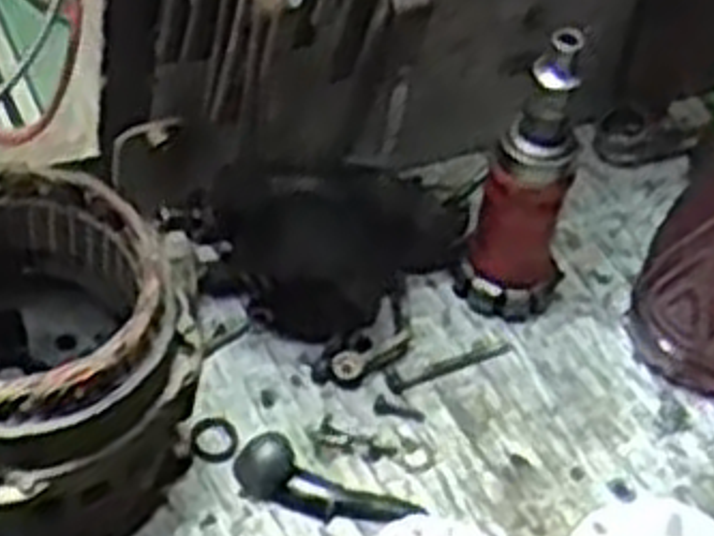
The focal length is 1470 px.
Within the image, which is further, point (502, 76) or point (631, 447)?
point (502, 76)

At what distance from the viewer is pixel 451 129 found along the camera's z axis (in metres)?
0.765

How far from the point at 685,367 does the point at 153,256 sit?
0.279 m

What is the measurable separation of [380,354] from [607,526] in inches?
5.44

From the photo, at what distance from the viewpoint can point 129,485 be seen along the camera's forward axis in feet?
1.869

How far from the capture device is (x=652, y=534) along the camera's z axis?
609 mm

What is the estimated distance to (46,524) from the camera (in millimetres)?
541

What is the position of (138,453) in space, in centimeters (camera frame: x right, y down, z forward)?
(-8.4, 7.1, 56.1)

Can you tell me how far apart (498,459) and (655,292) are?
0.109 metres

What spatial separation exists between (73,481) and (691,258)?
294 millimetres

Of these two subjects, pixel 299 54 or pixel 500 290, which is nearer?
pixel 299 54

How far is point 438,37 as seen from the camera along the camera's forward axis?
0.726 metres

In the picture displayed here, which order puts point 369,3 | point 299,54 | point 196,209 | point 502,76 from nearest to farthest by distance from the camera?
point 369,3
point 299,54
point 196,209
point 502,76

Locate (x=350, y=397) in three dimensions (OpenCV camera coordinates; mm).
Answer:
(-3, 60, 678)

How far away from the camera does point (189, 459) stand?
0.643m

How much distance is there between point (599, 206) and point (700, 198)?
14.0cm

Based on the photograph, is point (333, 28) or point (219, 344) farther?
point (219, 344)

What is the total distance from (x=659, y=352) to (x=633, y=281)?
45 mm

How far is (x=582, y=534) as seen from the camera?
24.08 inches

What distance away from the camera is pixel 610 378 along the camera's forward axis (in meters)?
0.711

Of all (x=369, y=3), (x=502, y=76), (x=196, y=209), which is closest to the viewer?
(x=369, y=3)

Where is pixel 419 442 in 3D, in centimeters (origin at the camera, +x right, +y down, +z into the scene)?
(2.8, 7.9, 66.7)

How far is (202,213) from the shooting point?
0.675m
